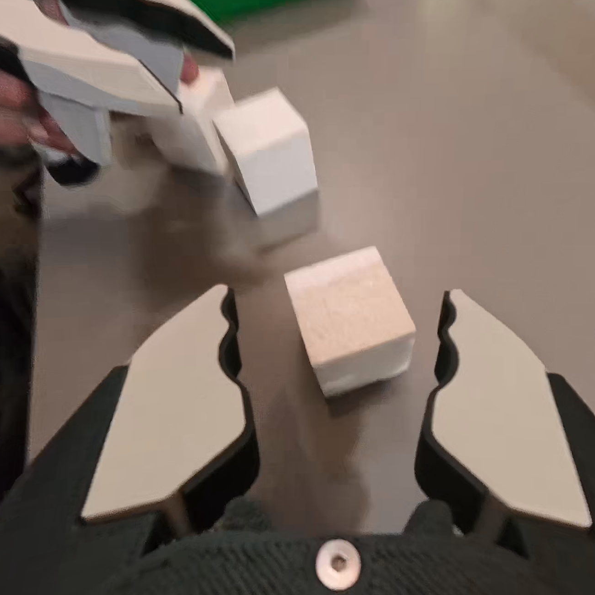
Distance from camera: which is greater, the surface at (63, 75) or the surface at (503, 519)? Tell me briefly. The farther one is the surface at (63, 75).
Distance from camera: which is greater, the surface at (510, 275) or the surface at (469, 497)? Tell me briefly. The farther one is the surface at (510, 275).
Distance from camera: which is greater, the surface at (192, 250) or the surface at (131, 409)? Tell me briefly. The farther one is the surface at (192, 250).
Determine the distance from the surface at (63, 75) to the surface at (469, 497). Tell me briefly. Close to 7.8 inches.
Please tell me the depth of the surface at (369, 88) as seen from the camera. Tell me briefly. 12.8 inches or so.
